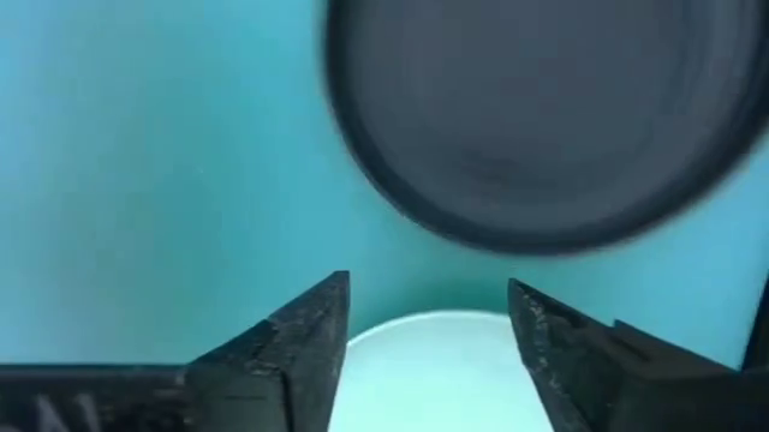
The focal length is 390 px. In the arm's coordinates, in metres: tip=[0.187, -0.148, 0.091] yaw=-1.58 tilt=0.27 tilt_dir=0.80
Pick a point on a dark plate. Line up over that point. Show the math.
Dark plate: pixel (546, 118)
Spot straight below the gripper: (441, 225)
Error right in the image ≈ 0.047 m
Error up in the image ≈ 0.051 m
Image right, in the arm's axes = (cos(yaw), sin(yaw)) = (cos(-1.58), sin(-1.58)) = (-0.009, -1.000)
Image up, in the arm's axes = (-sin(yaw), cos(yaw)) = (1.000, -0.009)
Move = error right * image right + error up * image up = 0.047 * (-0.009, -1.000) + 0.051 * (1.000, -0.009) = (0.051, -0.047) m
New position = tip + move = (0.187, -0.148) + (0.051, -0.047) = (0.238, -0.195) m
Distance to move = sqrt(0.051^2 + (-0.047)^2) = 0.069 m
Lined up already (within 0.02 m)? 0.069 >= 0.02, so no
